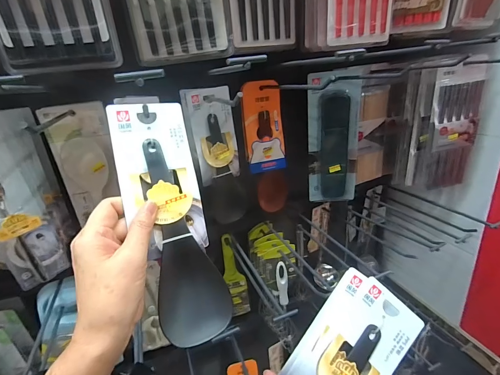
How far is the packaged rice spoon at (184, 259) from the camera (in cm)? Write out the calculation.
Opposite edges: (137, 103), (200, 344)
Physical size across the view ~ 24.8 cm
Size in pixels = sqrt((200 - 137)**2 + (344 - 103)**2) = 249 px
Focal length ~ 290 px
Depth = focal length * physical size / size in pixels = 290 * 24.8 / 249 = 28.9 cm
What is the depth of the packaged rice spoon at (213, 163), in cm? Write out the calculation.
Opposite edges: (203, 88), (226, 224)
Physical size across the view ~ 24.2 cm
Size in pixels = sqrt((226 - 203)**2 + (224 - 88)**2) = 138 px
Depth = focal length * physical size / size in pixels = 290 * 24.2 / 138 = 50.9 cm
